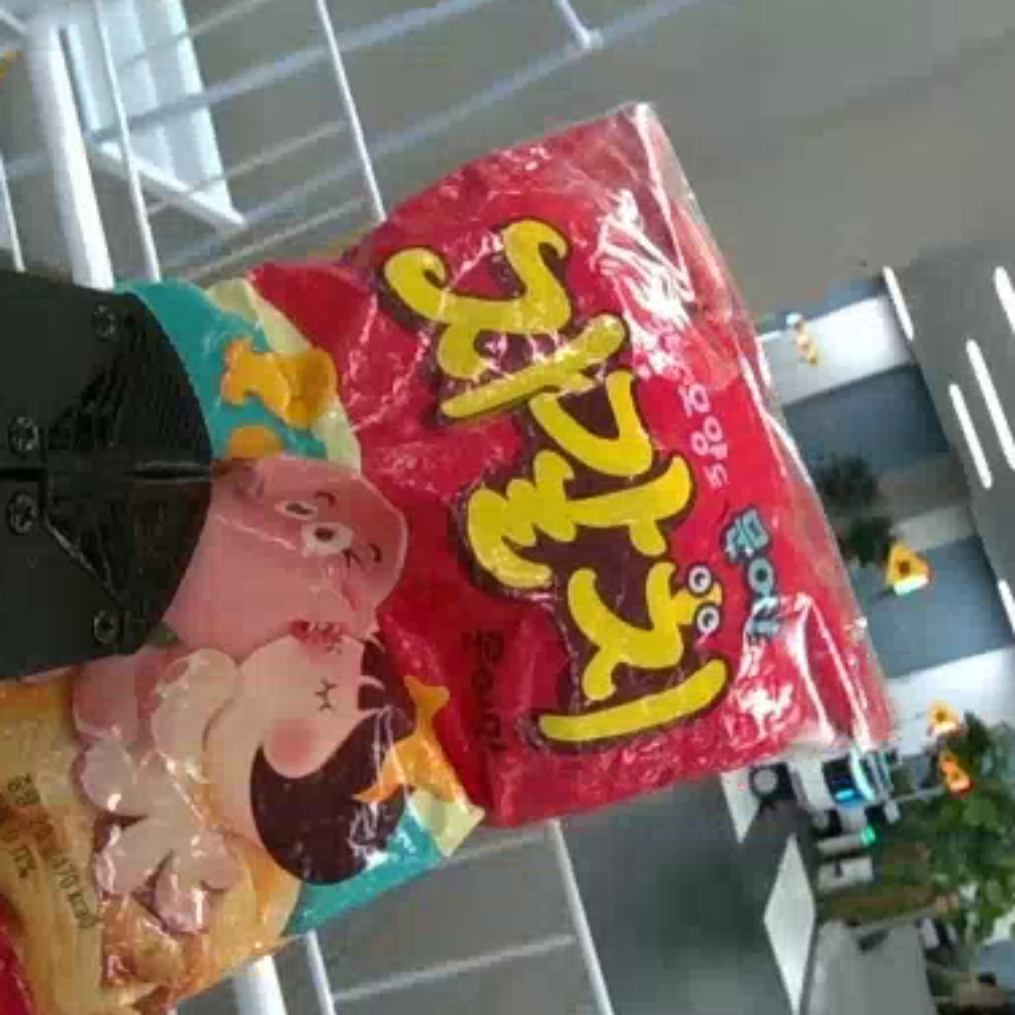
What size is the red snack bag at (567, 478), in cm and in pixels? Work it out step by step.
Real span ≈ 14.4 cm
Edge pixels: (456, 173), (678, 780)
Span in the image = √((678 − 456)² + (780 − 173)²) = 646 px
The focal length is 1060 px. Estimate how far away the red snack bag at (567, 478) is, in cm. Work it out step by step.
Distance = focal length × real span ÷ span in the image = 1060 × 14.4 ÷ 646 = 23.6 cm
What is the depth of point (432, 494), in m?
0.216
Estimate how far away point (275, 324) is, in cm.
21.9
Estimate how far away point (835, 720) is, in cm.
24.8
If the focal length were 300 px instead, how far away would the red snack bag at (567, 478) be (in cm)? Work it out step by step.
Distance = focal length × real span ÷ span in the image = 300 × 14.4 ÷ 646 = 6.7 cm
